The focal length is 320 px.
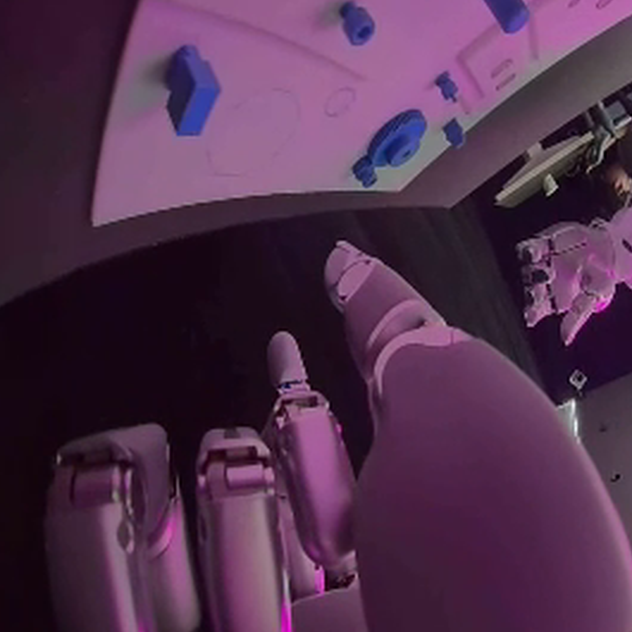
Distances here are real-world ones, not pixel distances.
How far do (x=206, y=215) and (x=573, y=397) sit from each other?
3559 mm

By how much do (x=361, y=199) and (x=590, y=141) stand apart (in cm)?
155.1

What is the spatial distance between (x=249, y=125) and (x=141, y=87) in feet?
0.243

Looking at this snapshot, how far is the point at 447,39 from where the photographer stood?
0.642 ft

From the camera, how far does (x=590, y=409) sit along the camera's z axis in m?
2.186

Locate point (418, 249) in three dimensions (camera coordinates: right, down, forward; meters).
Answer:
(0.382, -0.213, 1.187)

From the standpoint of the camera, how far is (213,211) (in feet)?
0.817

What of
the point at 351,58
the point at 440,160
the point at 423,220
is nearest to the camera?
the point at 351,58

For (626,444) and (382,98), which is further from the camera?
(626,444)

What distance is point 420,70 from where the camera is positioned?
0.220 metres

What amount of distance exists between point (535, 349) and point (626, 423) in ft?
3.781

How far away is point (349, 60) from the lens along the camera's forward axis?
0.589 ft

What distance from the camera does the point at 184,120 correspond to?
12.2cm

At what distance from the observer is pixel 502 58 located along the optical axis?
0.228m

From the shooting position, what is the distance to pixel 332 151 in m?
0.271

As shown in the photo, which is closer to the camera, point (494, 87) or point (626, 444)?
point (494, 87)

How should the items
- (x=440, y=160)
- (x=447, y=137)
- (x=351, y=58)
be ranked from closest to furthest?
1. (x=351, y=58)
2. (x=447, y=137)
3. (x=440, y=160)

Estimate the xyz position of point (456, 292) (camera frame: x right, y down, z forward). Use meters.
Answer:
(0.633, -0.103, 1.379)

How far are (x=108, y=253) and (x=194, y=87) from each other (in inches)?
5.19

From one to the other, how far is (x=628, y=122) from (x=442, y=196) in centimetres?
130.0

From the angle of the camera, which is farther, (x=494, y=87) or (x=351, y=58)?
(x=494, y=87)

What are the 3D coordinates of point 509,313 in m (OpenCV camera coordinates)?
(1.505, -0.065, 2.245)

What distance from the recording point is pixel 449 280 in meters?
1.344
